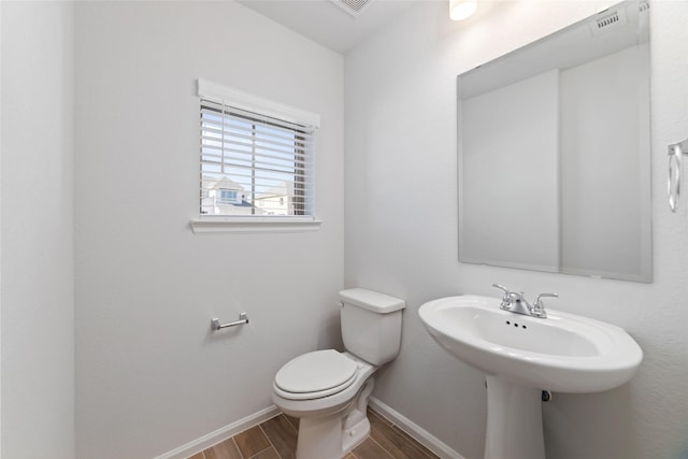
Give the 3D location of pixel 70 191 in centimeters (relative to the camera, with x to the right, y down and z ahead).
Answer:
(-108, -15, 105)

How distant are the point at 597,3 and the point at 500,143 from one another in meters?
0.52

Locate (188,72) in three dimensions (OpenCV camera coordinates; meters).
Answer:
(-0.79, -0.80, 1.36)

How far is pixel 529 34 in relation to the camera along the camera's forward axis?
1.10 metres

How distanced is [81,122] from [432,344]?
193 cm

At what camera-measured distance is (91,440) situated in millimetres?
1138

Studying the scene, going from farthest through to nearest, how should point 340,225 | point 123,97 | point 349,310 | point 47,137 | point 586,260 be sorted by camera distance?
point 340,225
point 349,310
point 123,97
point 586,260
point 47,137

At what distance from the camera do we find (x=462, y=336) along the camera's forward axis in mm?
832

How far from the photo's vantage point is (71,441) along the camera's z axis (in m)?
1.05

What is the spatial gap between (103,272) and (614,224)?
2.02 metres

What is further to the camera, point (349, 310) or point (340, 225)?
point (340, 225)

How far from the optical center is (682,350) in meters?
0.80

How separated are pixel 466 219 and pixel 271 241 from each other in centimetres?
111

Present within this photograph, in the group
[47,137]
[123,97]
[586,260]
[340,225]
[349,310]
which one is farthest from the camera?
[340,225]

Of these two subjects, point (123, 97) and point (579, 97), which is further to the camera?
point (123, 97)

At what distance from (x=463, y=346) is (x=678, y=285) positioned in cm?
67

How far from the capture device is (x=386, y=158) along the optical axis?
167cm

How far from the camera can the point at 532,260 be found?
3.65 feet

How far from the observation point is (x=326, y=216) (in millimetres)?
1910

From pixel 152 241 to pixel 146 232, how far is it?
5 cm

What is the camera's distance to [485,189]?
4.11ft

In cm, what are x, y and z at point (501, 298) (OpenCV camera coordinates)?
(70, 31, 119)

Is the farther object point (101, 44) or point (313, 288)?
point (313, 288)
